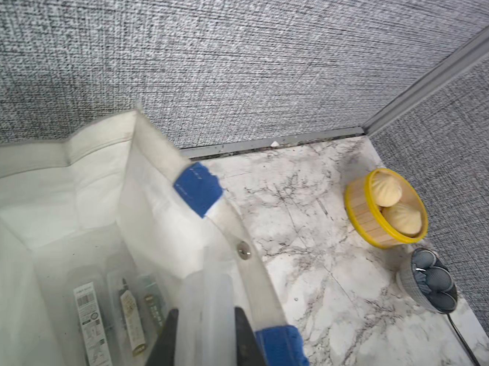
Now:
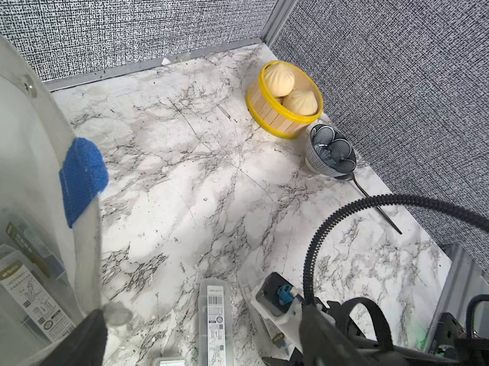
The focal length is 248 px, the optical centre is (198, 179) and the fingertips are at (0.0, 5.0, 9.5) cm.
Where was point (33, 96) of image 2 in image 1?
[243, 258]
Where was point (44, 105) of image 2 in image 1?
[253, 269]
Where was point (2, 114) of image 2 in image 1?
[196, 239]
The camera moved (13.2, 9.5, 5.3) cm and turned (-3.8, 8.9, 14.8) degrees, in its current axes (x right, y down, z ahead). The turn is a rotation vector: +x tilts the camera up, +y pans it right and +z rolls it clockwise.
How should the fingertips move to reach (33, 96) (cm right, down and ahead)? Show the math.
Match in image 1: (243, 258)
Lens distortion: small
With the camera's turn undone = (243, 258) rotated by (3.8, -8.9, -14.8) degrees = (220, 230)
Parallax in x = 220 - 33 = 187 px
Pixels from centre = 220 - 198 = 22 px
Depth = (focal length × move right - pixels from centre × move ahead) / parallax = (248 × 13.2 - 22 × 5.3) / 187 = (3273.6 - 116.6) / 187 = 3157 / 187 = 16.9 cm
Right of the camera ≈ -11.3 cm
Down from the camera ≈ -5.3 cm
From the fingertips = (right, down, depth) - fingertips = (-11.3, -5.3, 16.9) - (0.0, 5.0, 9.5) = (-11.3, -10.3, 7.4) cm
Between the fingers? no
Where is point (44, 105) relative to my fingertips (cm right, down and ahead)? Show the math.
Match in image 1: (253, 269)
Lens distortion: small
With the camera's turn undone = (253, 269) rotated by (3.8, -8.9, -14.8) degrees = (231, 237)
Parallax in x = 231 - 44 = 187 px
Pixels from centre = 231 - 198 = 33 px
Depth = (focal length × move right - pixels from centre × move ahead) / parallax = (248 × 13.2 - 33 × 5.3) / 187 = (3273.6 - 174.9) / 187 = 3098.7 / 187 = 16.6 cm
Right of the camera ≈ -10.4 cm
Down from the camera ≈ -4.7 cm
From the fingertips = (right, down, depth) - fingertips = (-10.4, -4.7, 16.6) - (0.0, 5.0, 9.5) = (-10.4, -9.7, 7.1) cm
Between the fingers? no
